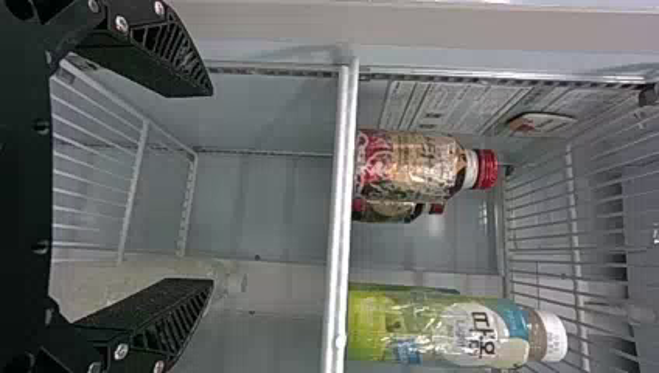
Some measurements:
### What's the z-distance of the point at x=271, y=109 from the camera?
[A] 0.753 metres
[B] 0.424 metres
B

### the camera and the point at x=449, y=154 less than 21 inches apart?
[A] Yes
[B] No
A

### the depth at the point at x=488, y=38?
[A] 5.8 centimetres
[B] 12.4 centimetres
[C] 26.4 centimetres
C

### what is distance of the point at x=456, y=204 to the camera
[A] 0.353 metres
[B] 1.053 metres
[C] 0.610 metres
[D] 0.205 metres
C

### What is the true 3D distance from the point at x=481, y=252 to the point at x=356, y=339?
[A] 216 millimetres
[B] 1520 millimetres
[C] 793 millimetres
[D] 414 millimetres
D

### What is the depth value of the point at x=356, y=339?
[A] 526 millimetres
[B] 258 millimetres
B

